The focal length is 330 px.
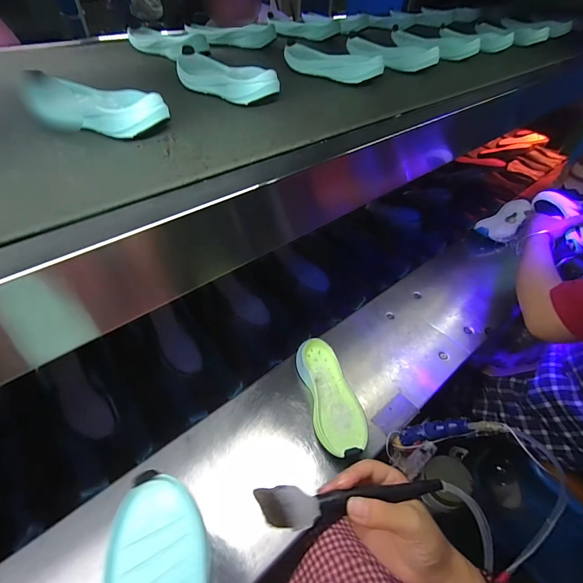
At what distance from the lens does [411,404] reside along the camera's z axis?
24.66 inches

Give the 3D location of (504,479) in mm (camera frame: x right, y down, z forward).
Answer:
(633, 559, 979)

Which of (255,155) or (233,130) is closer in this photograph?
(255,155)

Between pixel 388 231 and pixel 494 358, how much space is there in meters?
0.489

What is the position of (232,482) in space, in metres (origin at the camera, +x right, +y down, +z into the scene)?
(-0.095, 0.306, 0.527)

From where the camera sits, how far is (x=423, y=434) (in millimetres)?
516

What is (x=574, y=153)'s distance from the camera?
126.9 centimetres

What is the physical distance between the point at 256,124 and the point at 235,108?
7.0cm

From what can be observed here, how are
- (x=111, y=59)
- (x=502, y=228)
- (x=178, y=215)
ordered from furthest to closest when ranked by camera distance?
(x=502, y=228)
(x=111, y=59)
(x=178, y=215)

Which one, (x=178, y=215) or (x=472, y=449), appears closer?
(x=178, y=215)

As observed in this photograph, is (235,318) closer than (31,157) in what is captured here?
No

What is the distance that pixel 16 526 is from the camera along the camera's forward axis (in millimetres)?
522

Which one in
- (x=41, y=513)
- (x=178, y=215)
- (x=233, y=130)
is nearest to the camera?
(x=178, y=215)

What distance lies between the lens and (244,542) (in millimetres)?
482

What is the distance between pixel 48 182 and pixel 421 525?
46.9 cm

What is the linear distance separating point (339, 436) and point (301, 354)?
0.535ft

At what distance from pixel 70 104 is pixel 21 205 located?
236 millimetres

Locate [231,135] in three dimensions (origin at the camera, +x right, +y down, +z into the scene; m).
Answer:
(-0.080, -0.206, 0.434)

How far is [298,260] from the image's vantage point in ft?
2.940

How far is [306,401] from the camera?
2.009ft

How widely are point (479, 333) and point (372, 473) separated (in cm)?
60.6

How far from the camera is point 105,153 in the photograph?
1.277 feet

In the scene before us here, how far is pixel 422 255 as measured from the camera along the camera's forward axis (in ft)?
3.491
